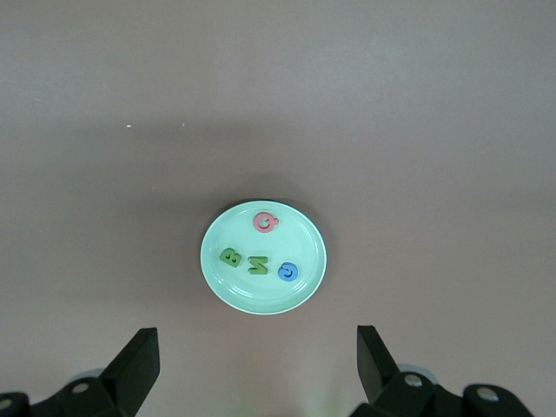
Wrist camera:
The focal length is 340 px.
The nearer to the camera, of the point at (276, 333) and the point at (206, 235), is the point at (206, 235).
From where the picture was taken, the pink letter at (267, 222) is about 531 mm away.
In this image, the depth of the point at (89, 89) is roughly 480 mm.
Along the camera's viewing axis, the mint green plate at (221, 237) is 540 mm out.
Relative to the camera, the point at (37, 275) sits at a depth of 575 mm.
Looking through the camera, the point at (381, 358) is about 118 mm away.
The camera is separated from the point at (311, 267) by 550 mm.
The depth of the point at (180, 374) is 633 mm.
